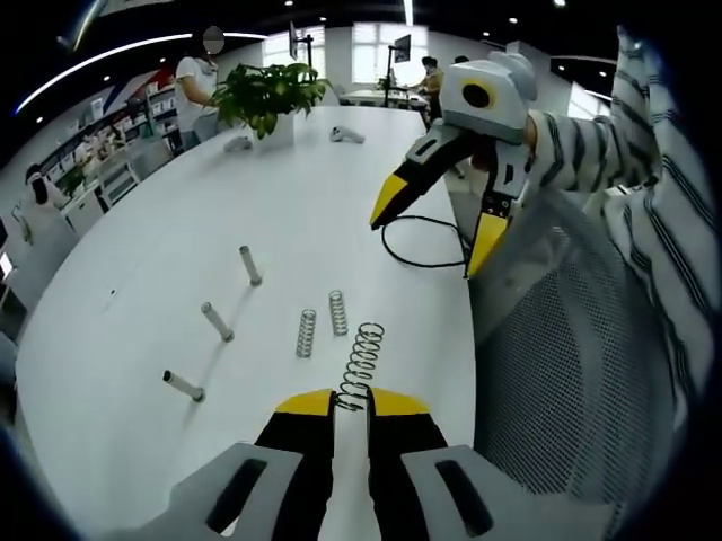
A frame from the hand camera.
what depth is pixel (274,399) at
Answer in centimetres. 19.7
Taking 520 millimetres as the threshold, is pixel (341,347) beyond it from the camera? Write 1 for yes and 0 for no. 0
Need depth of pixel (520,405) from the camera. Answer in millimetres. 172
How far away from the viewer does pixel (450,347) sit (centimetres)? 23.4
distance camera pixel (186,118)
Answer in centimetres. 89.1
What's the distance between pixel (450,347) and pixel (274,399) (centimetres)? 18.7
